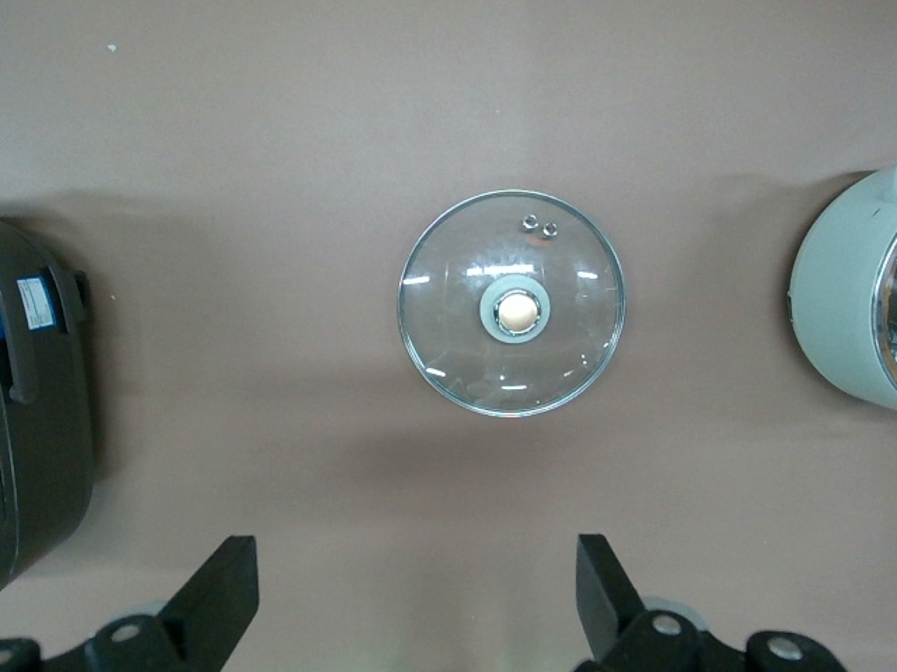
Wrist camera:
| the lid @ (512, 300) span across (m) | 0.24 |
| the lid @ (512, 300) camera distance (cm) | 54 |
